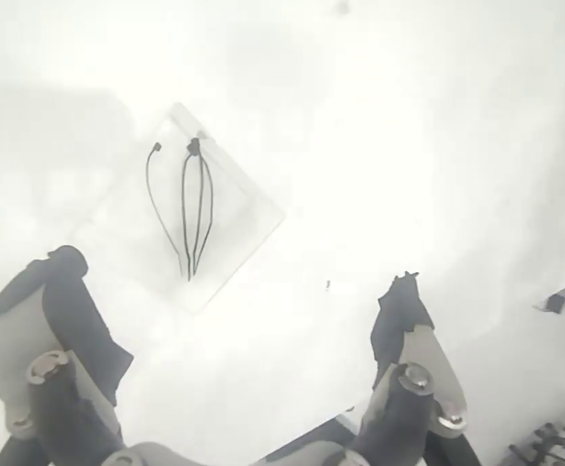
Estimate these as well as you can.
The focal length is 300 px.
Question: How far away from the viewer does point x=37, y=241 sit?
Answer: 0.174 metres

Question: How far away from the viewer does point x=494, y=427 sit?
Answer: 2.572 metres

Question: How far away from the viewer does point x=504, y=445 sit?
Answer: 2.800 metres

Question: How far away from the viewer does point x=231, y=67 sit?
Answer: 0.200 metres

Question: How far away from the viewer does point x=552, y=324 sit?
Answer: 2.296 metres

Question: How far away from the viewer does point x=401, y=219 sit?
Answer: 0.313 metres

